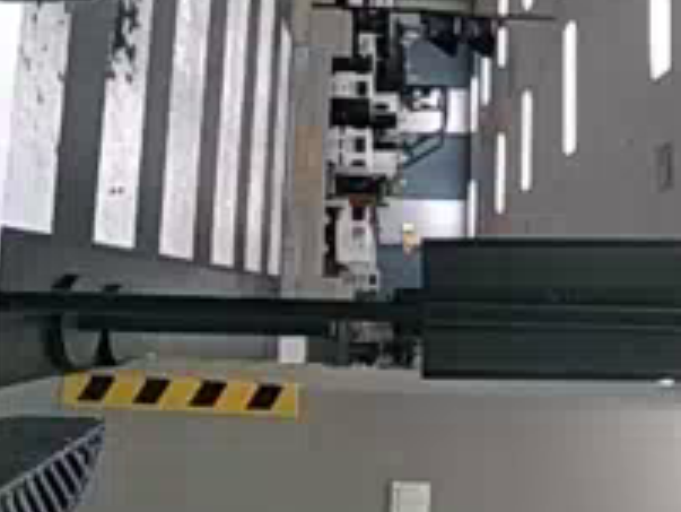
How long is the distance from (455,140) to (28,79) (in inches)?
269.52

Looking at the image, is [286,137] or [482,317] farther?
[286,137]

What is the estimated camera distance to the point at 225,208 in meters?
4.631

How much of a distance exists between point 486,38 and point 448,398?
218.87 inches

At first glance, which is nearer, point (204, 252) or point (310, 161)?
point (204, 252)

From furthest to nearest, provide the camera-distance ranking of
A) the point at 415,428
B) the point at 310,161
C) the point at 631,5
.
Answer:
the point at 310,161
the point at 631,5
the point at 415,428

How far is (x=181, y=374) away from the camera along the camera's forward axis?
2.574m

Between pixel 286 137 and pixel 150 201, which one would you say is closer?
pixel 150 201

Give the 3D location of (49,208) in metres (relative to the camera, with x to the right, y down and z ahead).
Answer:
(-0.920, -0.153, 2.364)

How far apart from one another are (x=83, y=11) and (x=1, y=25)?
6.670 ft

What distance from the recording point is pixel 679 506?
2.319 metres

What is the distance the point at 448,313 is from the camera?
66.83 inches

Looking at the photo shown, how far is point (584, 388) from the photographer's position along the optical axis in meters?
2.549

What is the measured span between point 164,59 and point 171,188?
611 mm

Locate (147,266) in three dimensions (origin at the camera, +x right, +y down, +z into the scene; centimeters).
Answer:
(-84.9, 4.0, 330.2)

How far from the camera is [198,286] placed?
410.4 centimetres

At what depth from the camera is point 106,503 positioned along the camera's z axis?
2465 millimetres

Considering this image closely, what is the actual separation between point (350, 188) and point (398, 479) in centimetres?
641.8

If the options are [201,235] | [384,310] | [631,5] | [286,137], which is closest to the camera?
[384,310]

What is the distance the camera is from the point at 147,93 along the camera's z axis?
314.8 centimetres

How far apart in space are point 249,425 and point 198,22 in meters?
2.257

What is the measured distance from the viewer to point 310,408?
2438mm

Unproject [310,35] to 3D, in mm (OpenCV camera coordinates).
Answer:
(-296, -2161, 7093)
